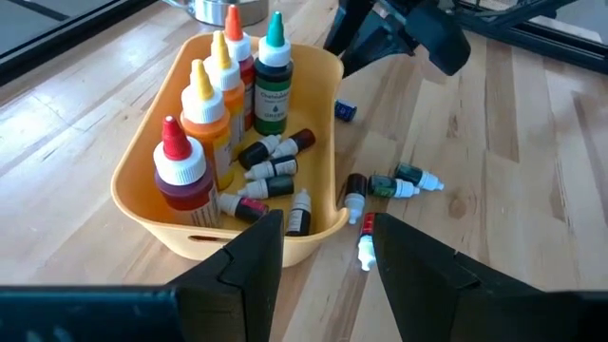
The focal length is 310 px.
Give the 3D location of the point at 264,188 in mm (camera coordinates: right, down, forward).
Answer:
(-36, 13, 266)

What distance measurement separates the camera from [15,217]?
239mm

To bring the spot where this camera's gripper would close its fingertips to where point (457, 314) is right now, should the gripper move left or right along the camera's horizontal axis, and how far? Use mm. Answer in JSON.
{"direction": "right", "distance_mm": 20}

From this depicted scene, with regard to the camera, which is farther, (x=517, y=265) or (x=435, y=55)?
(x=517, y=265)

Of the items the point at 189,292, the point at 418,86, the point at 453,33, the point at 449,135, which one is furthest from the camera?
the point at 418,86

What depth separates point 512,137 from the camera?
1.264 feet

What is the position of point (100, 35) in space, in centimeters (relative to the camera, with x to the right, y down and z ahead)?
(-26.7, -17.9, 39.5)

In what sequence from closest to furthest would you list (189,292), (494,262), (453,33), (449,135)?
1. (189,292)
2. (453,33)
3. (494,262)
4. (449,135)

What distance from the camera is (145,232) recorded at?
247 millimetres

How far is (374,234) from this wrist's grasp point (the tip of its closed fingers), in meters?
0.014

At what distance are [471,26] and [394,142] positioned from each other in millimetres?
365

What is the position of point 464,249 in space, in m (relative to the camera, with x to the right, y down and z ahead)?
(0.143, 0.068, 0.276)

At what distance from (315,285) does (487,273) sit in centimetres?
18.8

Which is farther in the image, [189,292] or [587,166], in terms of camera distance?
[587,166]

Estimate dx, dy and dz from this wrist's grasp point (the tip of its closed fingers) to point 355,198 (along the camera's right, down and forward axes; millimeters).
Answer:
(35, 3, 167)

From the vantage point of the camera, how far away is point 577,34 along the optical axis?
56.0cm

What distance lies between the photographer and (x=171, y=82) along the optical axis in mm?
241

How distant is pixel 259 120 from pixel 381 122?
0.488 ft

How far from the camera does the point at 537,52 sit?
537mm

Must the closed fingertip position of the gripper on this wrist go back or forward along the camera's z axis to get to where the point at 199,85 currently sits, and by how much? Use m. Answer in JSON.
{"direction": "forward", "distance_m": 0.085}

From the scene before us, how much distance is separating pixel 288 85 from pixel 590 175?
37.2 cm

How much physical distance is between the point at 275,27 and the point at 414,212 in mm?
207

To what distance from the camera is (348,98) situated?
387mm

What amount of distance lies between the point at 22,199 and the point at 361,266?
0.282 meters

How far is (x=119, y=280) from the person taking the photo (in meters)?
0.222

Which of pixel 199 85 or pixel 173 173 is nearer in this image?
pixel 173 173

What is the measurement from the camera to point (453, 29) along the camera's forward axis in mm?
229
